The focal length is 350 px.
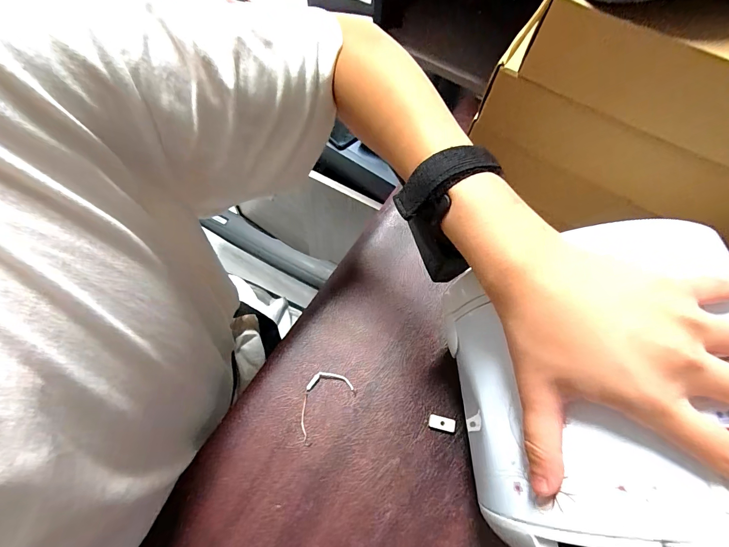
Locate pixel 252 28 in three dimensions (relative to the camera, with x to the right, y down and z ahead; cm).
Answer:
(-7.2, -15.7, 22.8)

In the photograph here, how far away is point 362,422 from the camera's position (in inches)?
14.15

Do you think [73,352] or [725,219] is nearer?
[73,352]

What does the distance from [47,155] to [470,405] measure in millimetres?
376

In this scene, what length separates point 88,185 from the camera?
0.609 feet

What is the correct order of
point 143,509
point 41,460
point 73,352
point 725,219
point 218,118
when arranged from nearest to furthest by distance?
point 41,460 → point 73,352 → point 218,118 → point 143,509 → point 725,219

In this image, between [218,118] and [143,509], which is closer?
[218,118]

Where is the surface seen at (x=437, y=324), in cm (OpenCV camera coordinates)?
(8.3, 5.8, 40.4)

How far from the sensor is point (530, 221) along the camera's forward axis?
202 millimetres

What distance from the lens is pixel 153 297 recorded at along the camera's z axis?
231 mm

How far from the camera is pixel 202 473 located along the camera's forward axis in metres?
0.33

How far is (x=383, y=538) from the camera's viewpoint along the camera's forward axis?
12.65 inches

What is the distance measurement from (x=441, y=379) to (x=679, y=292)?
0.24 meters

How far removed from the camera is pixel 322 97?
0.874ft

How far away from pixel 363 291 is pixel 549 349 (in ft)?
0.84

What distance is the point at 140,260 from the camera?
219 mm

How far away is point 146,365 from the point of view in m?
0.23

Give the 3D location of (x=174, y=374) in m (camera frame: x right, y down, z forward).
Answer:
(-0.143, 0.075, 0.265)

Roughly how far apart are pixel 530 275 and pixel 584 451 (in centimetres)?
10.1

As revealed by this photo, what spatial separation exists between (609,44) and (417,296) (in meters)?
0.28

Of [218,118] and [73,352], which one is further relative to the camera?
[218,118]

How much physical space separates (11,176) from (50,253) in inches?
1.46

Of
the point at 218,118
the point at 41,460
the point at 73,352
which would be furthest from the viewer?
the point at 218,118
